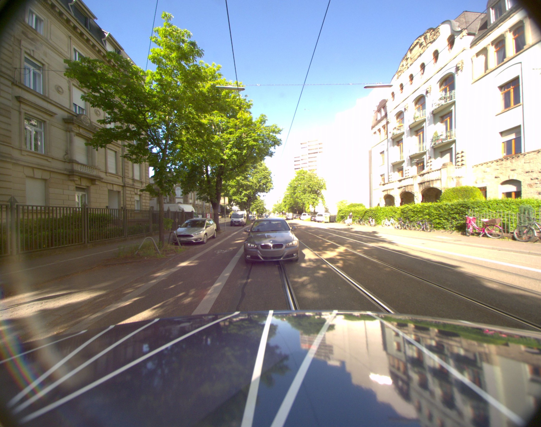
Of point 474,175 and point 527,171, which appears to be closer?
point 527,171

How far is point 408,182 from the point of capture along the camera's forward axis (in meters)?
20.5

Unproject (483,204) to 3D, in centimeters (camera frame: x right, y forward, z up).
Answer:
(1212, 1087, 66)

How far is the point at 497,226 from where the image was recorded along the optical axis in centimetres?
925

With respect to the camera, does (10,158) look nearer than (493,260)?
No

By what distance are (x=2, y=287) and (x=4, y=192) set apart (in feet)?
33.9

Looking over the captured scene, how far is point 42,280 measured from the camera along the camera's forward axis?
512 centimetres

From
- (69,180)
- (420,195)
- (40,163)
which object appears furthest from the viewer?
(420,195)

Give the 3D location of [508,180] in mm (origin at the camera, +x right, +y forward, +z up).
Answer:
(17066, 13708, 2508)

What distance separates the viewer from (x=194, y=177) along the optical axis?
14728 mm

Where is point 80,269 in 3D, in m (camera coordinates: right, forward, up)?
(-6.13, 6.10, -1.74)

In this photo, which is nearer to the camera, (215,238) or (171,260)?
(171,260)

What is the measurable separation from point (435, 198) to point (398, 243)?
1342cm

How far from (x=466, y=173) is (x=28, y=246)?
27620 mm

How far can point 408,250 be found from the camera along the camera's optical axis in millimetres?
8241

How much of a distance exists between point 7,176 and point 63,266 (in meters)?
9.42

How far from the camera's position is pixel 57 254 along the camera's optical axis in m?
7.69

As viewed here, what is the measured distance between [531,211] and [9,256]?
79.4 feet

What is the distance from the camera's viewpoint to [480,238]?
9.97 m

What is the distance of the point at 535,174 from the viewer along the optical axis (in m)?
12.3

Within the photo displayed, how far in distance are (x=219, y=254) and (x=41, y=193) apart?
13606 mm

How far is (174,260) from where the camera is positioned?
7275mm

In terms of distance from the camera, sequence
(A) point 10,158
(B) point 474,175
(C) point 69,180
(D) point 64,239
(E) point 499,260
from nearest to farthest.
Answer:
(E) point 499,260 → (D) point 64,239 → (A) point 10,158 → (C) point 69,180 → (B) point 474,175
